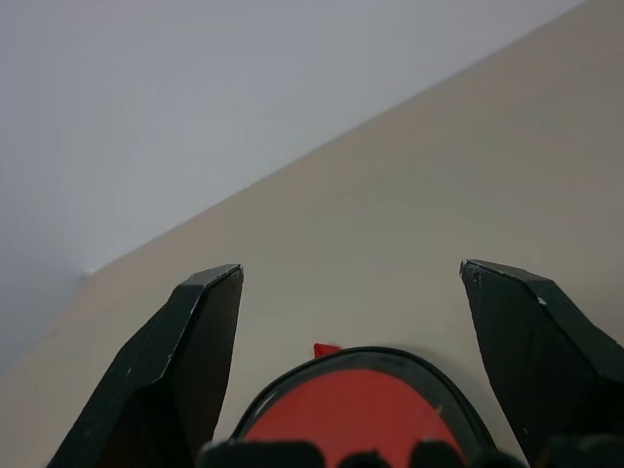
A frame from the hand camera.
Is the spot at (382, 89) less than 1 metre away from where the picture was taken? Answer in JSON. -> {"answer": true}
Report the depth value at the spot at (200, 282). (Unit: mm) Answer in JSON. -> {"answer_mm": 80}
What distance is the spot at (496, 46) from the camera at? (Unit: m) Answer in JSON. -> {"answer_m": 0.509}
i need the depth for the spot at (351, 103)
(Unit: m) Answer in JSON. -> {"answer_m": 0.567}
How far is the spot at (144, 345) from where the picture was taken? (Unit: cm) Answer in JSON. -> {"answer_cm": 6.3}
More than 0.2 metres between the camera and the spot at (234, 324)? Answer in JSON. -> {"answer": false}
